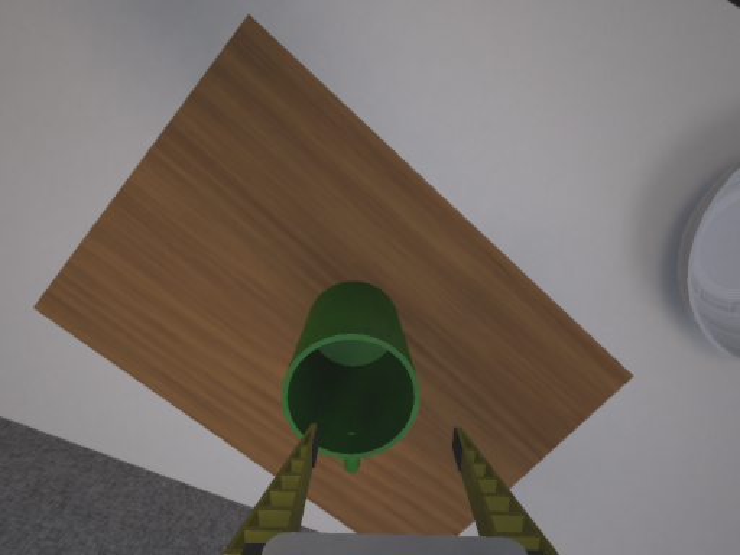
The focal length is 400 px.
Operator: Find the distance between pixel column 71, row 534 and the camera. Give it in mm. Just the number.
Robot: 576
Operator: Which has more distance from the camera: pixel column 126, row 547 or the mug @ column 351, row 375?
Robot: pixel column 126, row 547
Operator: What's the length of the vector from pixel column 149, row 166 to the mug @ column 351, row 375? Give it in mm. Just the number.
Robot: 212
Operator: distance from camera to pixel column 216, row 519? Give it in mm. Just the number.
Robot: 696
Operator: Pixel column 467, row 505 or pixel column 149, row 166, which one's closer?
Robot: pixel column 149, row 166
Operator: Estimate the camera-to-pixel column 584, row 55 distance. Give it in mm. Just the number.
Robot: 276
